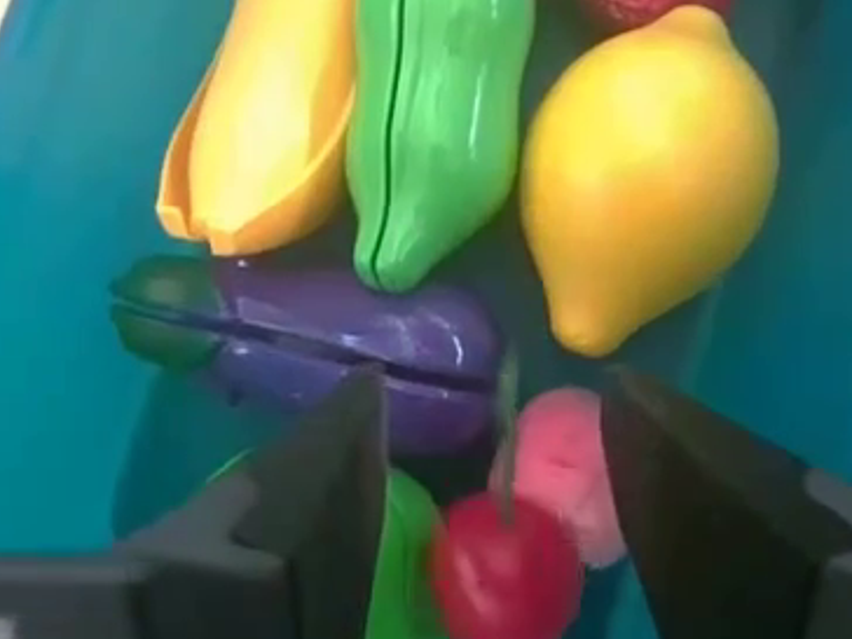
[request] If the image is turned a quarter turn counterclockwise, does the lemon end up lower or higher than the yellow banana?
[reply] higher
[request] Would a robot that believes the yellow banana is further left than the red cherry located at (499, 569) in this view be mistaken?
[reply] no
[request] Using clock directions with 12 straight ahead, is the lemon nearer 3 o'clock or 9 o'clock for someone behind the camera facing the same way?
[reply] 3 o'clock
[request] To have a horizontal scan of the image reach the purple eggplant before the red cherry located at (499, 569), should it begin at the right or left edge?
[reply] left
[request] Scanning this photo from top to bottom, which of the yellow banana or the purple eggplant do you reach last?
[reply] the purple eggplant
